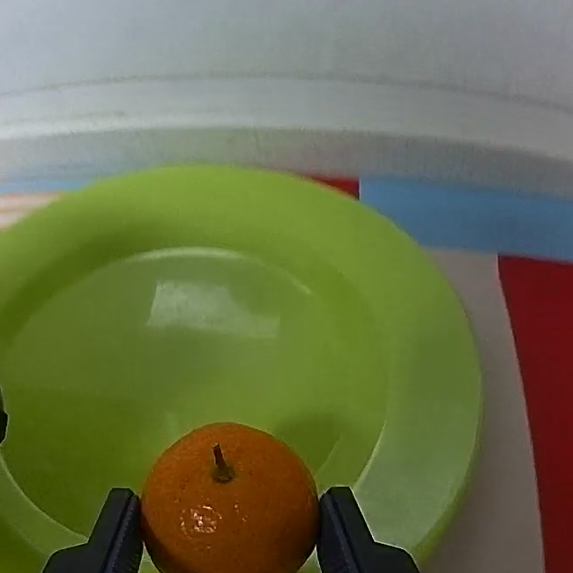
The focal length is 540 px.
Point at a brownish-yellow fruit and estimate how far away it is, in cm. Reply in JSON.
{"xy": [228, 495], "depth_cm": 10.5}
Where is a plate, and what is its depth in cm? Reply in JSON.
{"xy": [155, 304], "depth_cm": 21.5}
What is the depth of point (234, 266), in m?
0.222
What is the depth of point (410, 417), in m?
0.165
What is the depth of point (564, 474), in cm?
16.0
